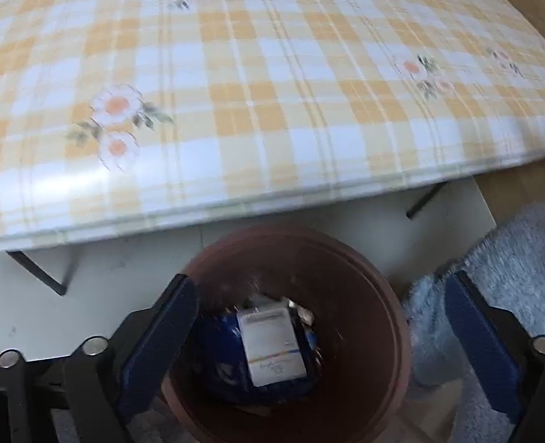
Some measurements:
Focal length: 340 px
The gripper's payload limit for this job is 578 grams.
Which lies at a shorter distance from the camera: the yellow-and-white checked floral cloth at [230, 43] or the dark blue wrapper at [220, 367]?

The yellow-and-white checked floral cloth

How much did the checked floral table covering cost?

Can't tell from the photo.

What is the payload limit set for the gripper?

The payload limit is 578 grams.

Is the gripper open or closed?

The gripper is open.

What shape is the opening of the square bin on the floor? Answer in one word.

Round

